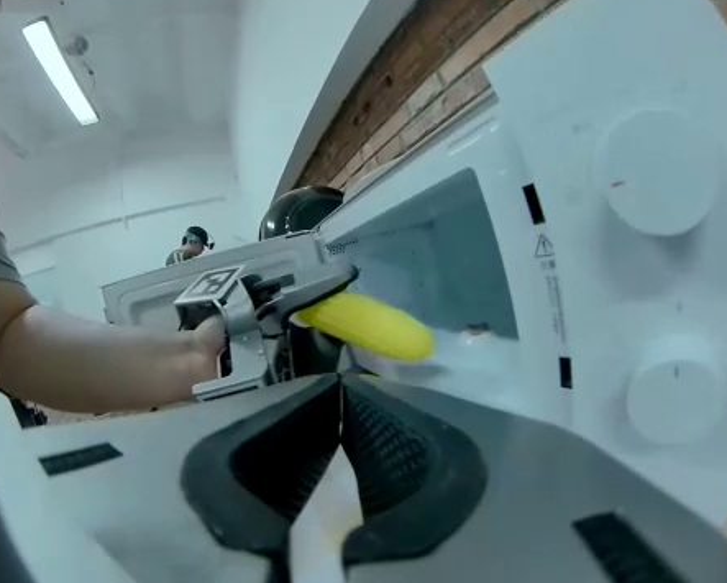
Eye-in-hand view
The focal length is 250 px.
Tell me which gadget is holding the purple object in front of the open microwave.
The object is yellow, not purple; a hand-held gripper holds it.
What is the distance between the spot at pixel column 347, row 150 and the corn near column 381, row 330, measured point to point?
Around 73.9cm.
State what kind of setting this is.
It is an indoor room with pale walls, a section of brick and a bright ceiling light.
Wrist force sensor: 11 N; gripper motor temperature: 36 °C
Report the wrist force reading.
11 N
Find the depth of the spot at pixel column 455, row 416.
Around 8.2cm.
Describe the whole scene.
A close-up, wide-angle view shows a white microwave with its door open and two round knobs on its front. A person's arm reaches in from the left with a hand-held gripper, while another gripper's dark jaws fill the bottom of the view. Behind them are a brick wall section, pale walls, a ceiling light and another person in the distance.
